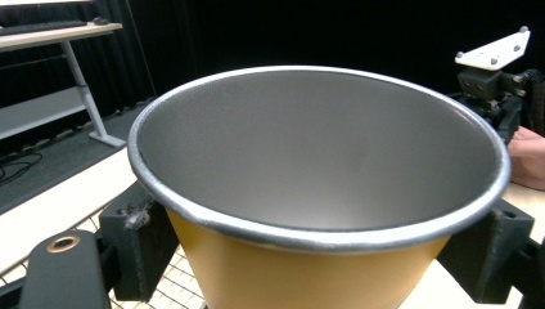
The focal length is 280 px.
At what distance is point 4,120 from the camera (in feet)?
5.022

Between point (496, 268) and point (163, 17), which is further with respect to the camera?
point (163, 17)

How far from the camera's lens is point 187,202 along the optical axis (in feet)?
0.156

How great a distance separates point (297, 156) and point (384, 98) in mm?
44

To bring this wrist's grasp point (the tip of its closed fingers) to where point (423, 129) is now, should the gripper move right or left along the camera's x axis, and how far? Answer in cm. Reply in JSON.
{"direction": "right", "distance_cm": 3.9}

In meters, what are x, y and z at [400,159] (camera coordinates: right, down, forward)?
(0.044, 0.001, 0.096)

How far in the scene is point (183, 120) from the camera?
0.088 m

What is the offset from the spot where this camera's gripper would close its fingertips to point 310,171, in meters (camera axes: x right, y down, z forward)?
(0.008, 0.000, 0.014)

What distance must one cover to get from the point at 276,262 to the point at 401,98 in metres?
0.077

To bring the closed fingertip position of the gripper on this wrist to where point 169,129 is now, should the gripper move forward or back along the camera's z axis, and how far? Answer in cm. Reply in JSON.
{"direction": "back", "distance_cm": 3.2}

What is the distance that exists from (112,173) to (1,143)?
2050 mm

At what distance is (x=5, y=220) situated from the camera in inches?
13.75

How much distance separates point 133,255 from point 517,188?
0.448m

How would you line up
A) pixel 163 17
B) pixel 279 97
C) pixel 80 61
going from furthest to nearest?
pixel 80 61
pixel 163 17
pixel 279 97

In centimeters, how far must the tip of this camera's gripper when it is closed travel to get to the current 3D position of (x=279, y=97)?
3.4

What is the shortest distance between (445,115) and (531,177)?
0.363 meters

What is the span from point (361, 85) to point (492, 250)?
0.233ft

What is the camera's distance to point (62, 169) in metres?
1.658

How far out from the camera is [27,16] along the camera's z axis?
4.950ft

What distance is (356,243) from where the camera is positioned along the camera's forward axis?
0.042 meters

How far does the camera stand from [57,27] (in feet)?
4.601

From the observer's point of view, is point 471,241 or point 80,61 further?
point 80,61

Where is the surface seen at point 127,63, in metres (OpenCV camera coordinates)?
(-1.191, -0.748, 2.283)

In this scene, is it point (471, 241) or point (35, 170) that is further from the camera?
point (35, 170)

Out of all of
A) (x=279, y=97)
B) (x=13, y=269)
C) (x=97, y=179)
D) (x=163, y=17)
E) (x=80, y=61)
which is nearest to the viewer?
(x=279, y=97)

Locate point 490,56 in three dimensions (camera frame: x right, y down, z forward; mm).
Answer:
(232, -105, 295)

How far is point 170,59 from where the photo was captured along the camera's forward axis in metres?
1.419
